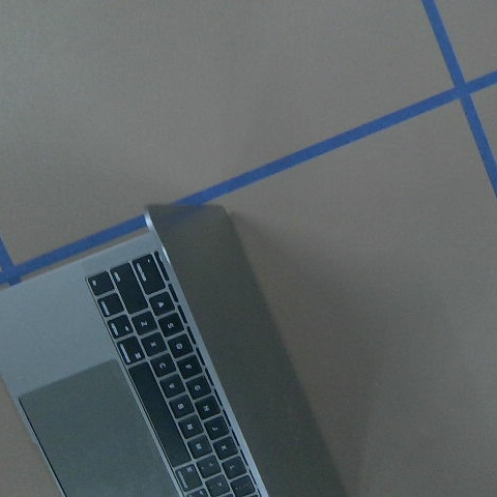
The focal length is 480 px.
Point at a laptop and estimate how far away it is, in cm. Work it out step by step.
Pixel: (139, 354)
Edge pixels: (35, 440), (279, 337)
Size in the image = sqrt((279 - 35)^2 + (440 - 337)^2) = 265 px
Physical size: about 21.9 cm
Depth = focal length * physical size / size in the image = 480 * 21.9 / 265 = 39.7 cm
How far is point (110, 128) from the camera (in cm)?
38.7
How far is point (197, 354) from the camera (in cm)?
40.1
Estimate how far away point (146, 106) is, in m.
0.388
